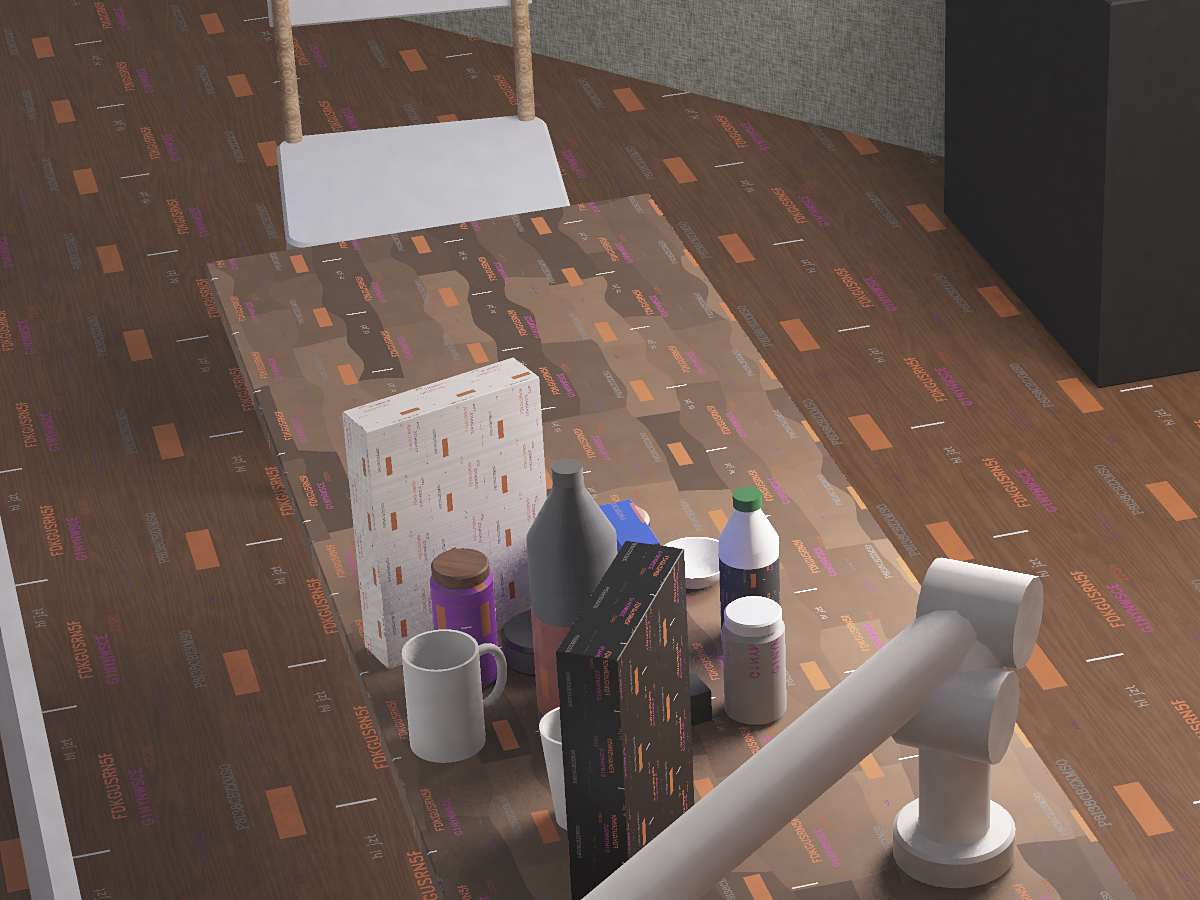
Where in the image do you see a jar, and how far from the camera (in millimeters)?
(466,600), 3240 millimeters

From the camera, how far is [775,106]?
20.719 feet

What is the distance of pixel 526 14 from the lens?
201.25 inches

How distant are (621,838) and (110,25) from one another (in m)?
4.341

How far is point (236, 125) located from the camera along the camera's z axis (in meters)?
6.400

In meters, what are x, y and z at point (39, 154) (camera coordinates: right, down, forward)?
(-1.110, -0.585, 6.320)

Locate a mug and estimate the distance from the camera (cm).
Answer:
[447,694], 315.0 cm

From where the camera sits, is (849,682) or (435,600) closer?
(849,682)

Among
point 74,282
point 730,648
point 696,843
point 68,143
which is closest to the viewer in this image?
point 696,843

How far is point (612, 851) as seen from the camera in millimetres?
2911

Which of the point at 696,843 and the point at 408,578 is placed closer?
the point at 696,843

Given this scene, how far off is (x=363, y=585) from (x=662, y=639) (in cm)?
50.6

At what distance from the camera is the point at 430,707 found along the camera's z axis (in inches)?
124.38

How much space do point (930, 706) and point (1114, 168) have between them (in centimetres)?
234.2

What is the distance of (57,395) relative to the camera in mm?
5427

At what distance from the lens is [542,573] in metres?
3.091

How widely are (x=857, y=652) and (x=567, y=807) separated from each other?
53.2cm

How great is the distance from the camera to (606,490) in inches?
143.61

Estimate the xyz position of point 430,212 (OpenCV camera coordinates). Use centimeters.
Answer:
(-26.1, -36.5, 490.9)
